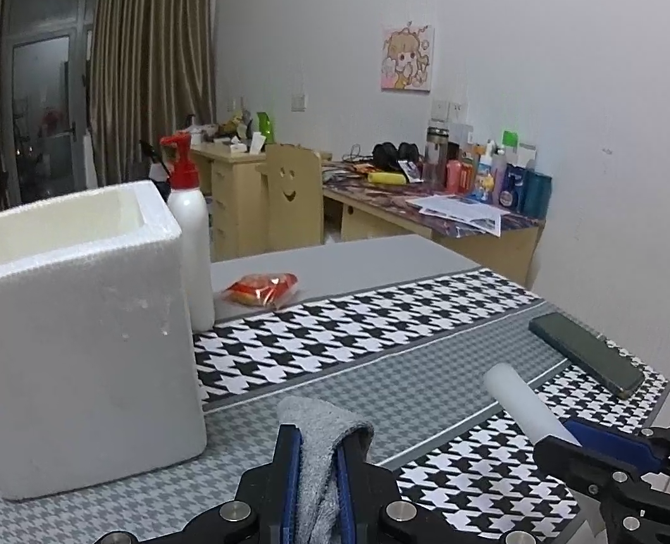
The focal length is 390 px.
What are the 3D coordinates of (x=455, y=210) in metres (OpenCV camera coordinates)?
(0.318, -0.169, 0.991)

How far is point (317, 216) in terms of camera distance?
1182mm

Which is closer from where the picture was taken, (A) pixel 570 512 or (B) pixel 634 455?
(B) pixel 634 455

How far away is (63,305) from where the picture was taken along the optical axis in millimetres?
154

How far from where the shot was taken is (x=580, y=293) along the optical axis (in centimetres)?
106.8

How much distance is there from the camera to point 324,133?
2091mm

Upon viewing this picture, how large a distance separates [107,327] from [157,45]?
3.809m

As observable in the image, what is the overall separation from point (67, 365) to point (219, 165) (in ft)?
6.366

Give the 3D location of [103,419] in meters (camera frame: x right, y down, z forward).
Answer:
(-0.135, 0.082, 0.186)

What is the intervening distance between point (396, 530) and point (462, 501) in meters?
0.196

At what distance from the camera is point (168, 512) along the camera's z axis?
0.192m

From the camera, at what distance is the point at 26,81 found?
2427 millimetres

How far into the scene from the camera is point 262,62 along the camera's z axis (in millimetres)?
2534

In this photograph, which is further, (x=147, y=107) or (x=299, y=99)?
(x=147, y=107)

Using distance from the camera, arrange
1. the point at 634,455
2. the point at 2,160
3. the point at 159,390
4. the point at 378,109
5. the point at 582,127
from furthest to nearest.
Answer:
the point at 2,160, the point at 378,109, the point at 582,127, the point at 159,390, the point at 634,455

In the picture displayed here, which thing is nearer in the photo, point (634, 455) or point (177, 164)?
point (634, 455)

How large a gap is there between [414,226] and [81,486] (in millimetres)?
803

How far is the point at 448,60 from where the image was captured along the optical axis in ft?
4.323

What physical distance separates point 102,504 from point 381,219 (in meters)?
0.903

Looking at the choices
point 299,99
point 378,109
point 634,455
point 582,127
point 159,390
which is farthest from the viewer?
point 299,99

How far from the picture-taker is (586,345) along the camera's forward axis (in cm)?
40.2

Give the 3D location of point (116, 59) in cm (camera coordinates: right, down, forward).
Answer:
(-189.5, -202.8, 274.6)

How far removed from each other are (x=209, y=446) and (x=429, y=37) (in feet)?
5.337
